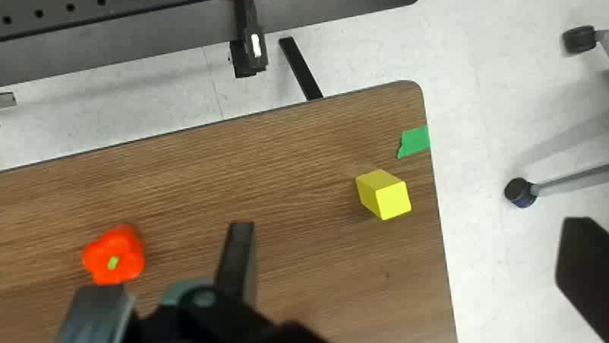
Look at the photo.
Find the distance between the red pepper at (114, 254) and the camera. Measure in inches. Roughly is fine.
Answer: 17 in
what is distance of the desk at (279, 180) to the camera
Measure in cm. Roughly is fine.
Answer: 54 cm
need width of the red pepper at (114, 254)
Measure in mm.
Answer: 48 mm
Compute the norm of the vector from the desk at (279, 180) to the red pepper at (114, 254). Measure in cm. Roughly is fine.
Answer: 17 cm
